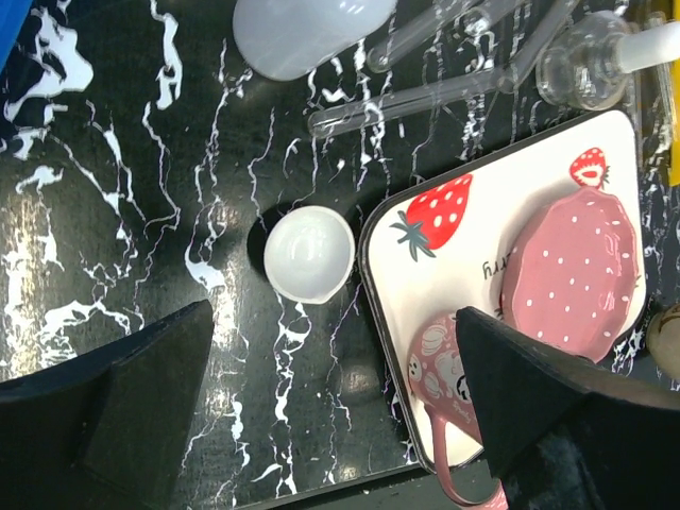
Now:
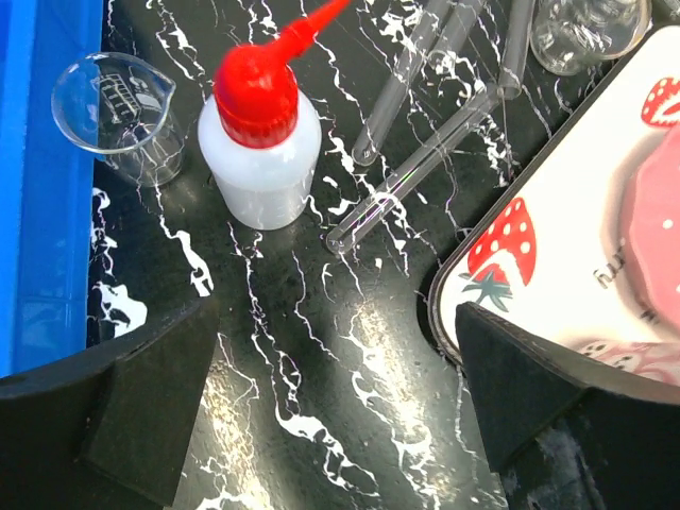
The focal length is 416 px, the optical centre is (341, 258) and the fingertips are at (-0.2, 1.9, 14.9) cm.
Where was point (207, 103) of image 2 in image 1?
out of view
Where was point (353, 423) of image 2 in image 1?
[251, 292]
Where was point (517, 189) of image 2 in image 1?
[474, 168]
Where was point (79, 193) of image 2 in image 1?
out of view
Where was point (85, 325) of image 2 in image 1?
[8, 50]
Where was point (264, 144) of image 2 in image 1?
out of view
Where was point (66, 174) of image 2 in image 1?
out of view
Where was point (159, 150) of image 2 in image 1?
out of view
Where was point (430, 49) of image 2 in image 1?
[474, 5]
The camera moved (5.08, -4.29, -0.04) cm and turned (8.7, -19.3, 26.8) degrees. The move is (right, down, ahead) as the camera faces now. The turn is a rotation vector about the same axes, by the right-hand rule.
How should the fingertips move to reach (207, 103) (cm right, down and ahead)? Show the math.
Match in image 1: out of view, so can't triangulate
Estimated depth ≈ 19.3 cm
Right of the camera = (x − centre x) × depth ÷ focal length = (207 − 341) × 19.3 ÷ 416 = -6.2 cm
Down from the camera = (y − centre y) × depth ÷ focal length = (103 − 258) × 19.3 ÷ 416 = -7.2 cm
From the fingertips = (right, down, depth) − fingertips = (-6.2, -7.2, 19.3) − (-0.2, 1.9, 14.9) = (-6.0, -9.1, 4.4) cm
Between the fingers? no
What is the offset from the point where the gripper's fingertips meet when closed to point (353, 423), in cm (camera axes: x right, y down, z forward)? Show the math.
Match in image 1: (251, 292)
Lens distortion: small
Corrected for the turn = (251, 292) rotated by (-8.7, 19.3, -26.8) degrees = (428, 360)
Shift in x = 428 − 353 = 75 px
Pixels from centre = 428 − 341 = 87 px
Depth = (focal length × move right − pixels from centre × move ahead) ÷ shift = (416 × 5.08 − 87 × (-0.04)) ÷ 75 = (2113.28 − (-3.48)) ÷ 75 = 2116.76 ÷ 75 = 28.2 cm
Right of the camera = (x − centre x) × depth ÷ focal length = (353 − 341) × 28.2 ÷ 416 = 0.8 cm
Down from the camera = (y − centre y) × depth ÷ focal length = (423 − 258) × 28.2 ÷ 416 = 11.2 cm
From the fingertips = (right, down, depth) − fingertips = (0.8, 11.2, 28.2) − (-0.2, 1.9, 14.9) = (1.0, 9.3, 13.3) cm
Between the fingers? no
